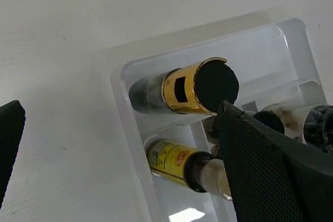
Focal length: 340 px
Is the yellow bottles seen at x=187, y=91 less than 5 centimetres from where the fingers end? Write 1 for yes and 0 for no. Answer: 0
